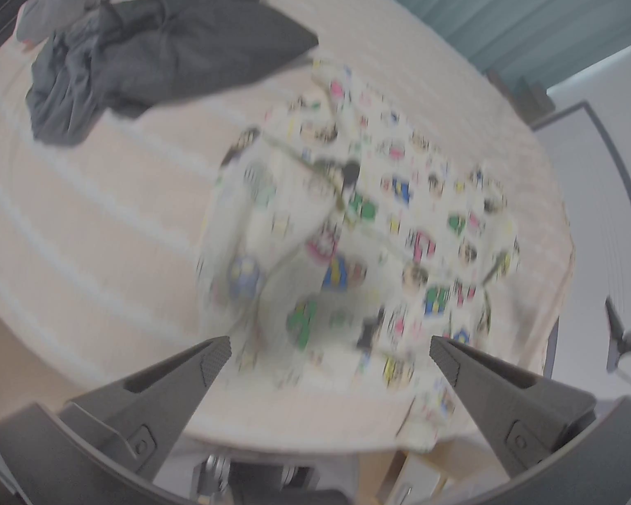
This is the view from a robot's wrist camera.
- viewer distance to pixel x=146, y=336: 0.154 meters
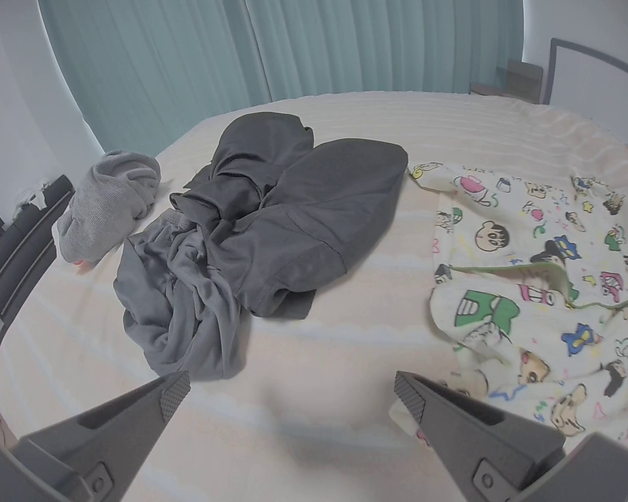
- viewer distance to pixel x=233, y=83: 1.162 meters
